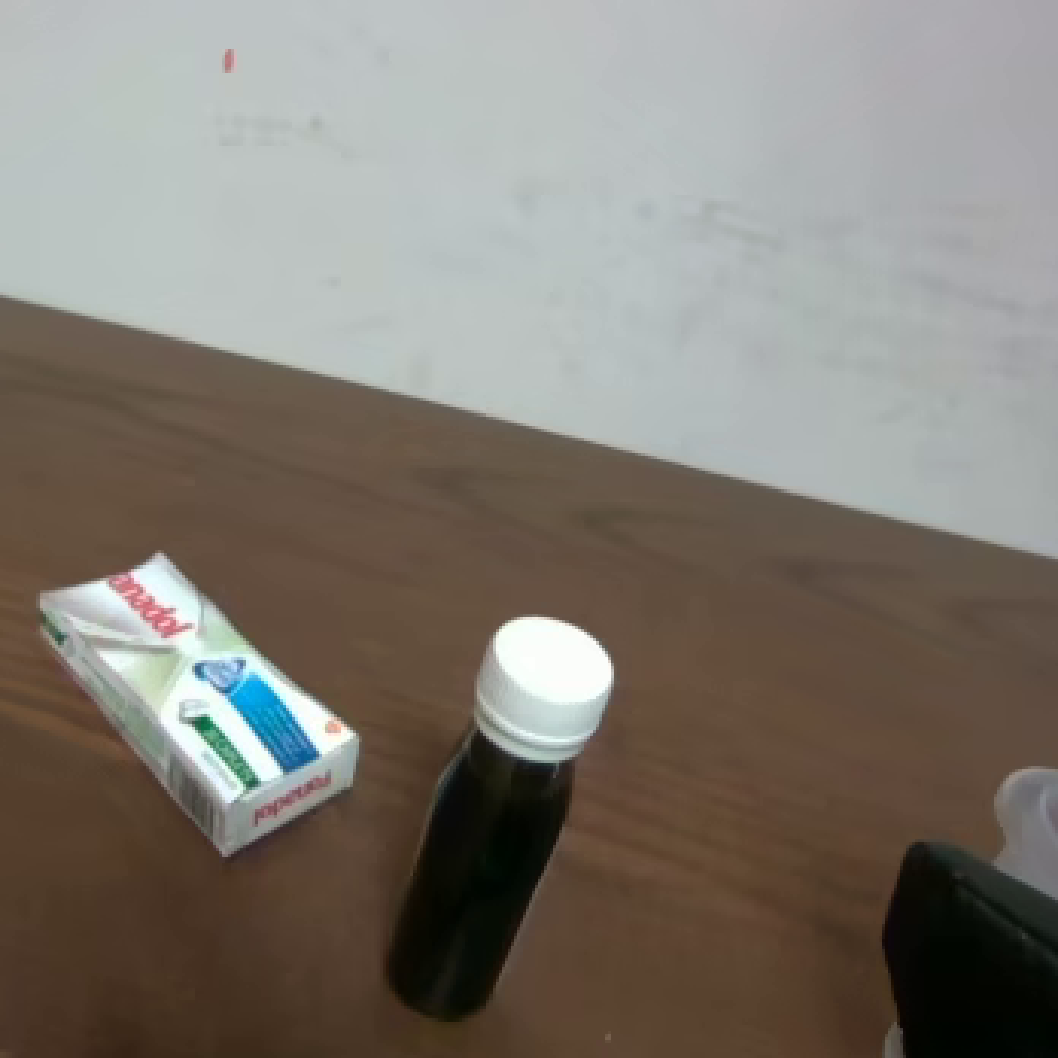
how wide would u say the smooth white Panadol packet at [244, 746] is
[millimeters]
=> around 48 millimeters
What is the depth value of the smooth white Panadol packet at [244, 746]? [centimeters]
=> around 29.5 centimeters
